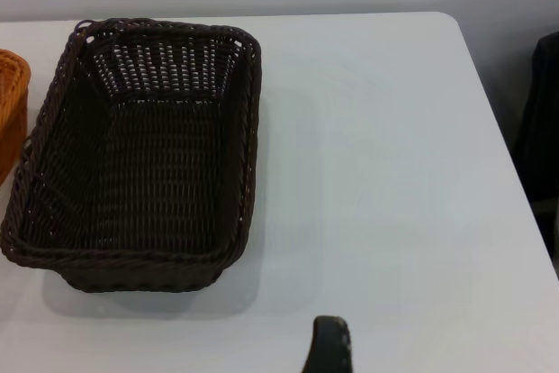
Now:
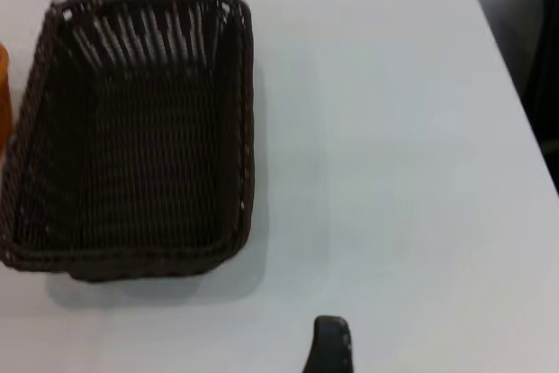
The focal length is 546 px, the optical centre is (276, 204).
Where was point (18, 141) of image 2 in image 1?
[33, 147]
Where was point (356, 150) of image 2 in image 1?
[352, 183]
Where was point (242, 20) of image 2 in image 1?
[253, 55]
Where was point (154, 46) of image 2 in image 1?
[168, 76]
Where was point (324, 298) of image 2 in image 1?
hidden
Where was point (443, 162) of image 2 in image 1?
[435, 200]
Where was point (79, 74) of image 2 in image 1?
[95, 96]
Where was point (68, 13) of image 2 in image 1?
[91, 37]
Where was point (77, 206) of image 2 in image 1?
[81, 217]
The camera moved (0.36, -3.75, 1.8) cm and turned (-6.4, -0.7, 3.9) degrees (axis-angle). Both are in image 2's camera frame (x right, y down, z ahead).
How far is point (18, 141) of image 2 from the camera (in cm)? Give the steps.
Same point in image 1: (33, 147)
Lens distortion: small
Corrected for the turn = (33, 147) rotated by (6.4, 0.7, -3.9) degrees = (32, 102)
Shift in y = 102 - 141 = -39 px
Pixels from centre = 102 - 204 = -102 px
Depth = (focal length * move down - pixels from centre * move ahead) / shift = (546 * (-3.75) - (-102) * 1.8) / (-39) = (-2047.5 - (-183.6)) / (-39) = -1863.9 / (-39) = 47.8 cm
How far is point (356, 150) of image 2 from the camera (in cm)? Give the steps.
Same point in image 1: (352, 183)
Lens distortion: small
Corrected for the turn = (352, 183) rotated by (6.4, 0.7, -3.9) degrees = (356, 116)
Shift in y = 116 - 150 = -34 px
Pixels from centre = 116 - 204 = -88 px
Depth = (focal length * move down - pixels from centre * move ahead) / shift = (546 * (-3.75) - (-88) * 1.8) / (-34) = (-2047.5 - (-158.4)) / (-34) = -1889.1 / (-34) = 55.6 cm
